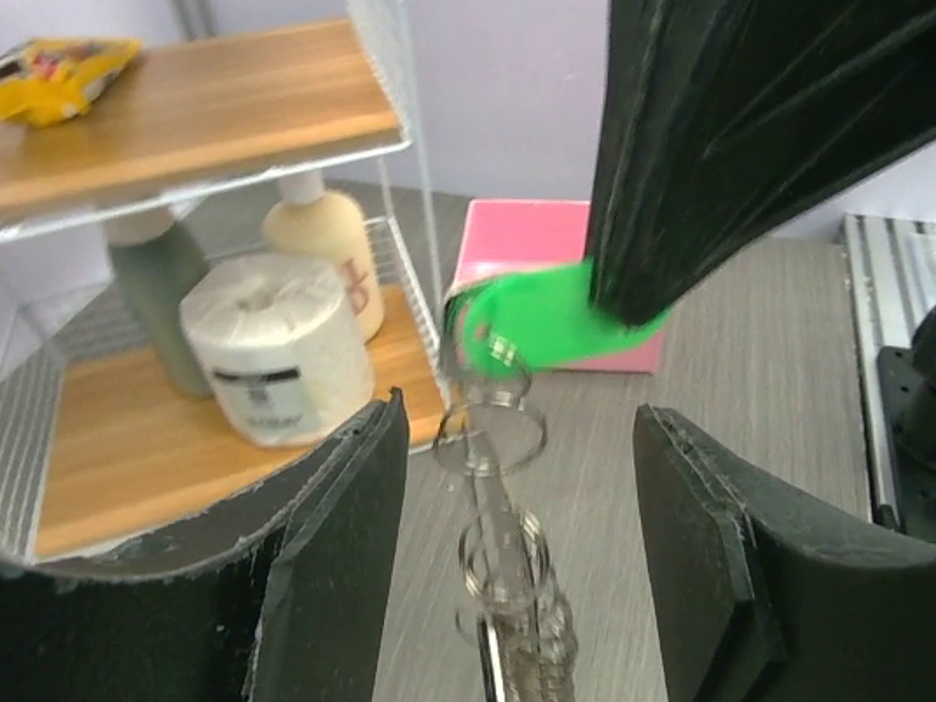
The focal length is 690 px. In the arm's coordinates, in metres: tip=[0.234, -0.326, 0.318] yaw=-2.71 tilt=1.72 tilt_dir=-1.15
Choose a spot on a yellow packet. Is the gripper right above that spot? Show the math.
Yellow packet: at (46, 82)
Where the gripper would land: (524, 419)
Offset right in the image ≈ -0.251 m
Offset up in the image ≈ 0.253 m
Image right, in the arm's axes = (cos(yaw), sin(yaw)) = (cos(-2.71), sin(-2.71)) = (-0.908, -0.418)
Image up, in the arm's axes = (-sin(yaw), cos(yaw)) = (0.418, -0.908)
Move = offset right × image right + offset up × image up = -0.251 × (-0.908, -0.418) + 0.253 × (0.418, -0.908) = (0.334, -0.125) m
New position = tip + move = (0.234, -0.326) + (0.334, -0.125) = (0.568, -0.451) m
Distance to move = √(0.334² + (-0.125)²) = 0.357 m
Lined up (within 0.02 m)? 0.357 ≥ 0.02, so no
